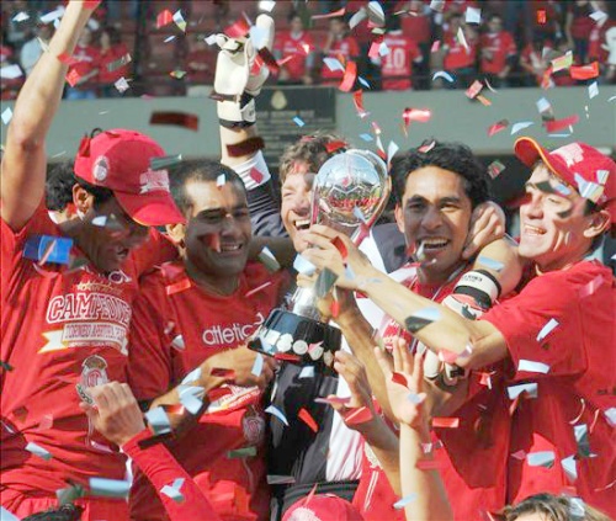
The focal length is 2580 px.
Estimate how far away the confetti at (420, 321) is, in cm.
649.3
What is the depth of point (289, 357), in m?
7.043
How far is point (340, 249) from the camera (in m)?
6.788
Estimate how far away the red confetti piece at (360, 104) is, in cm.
835.3
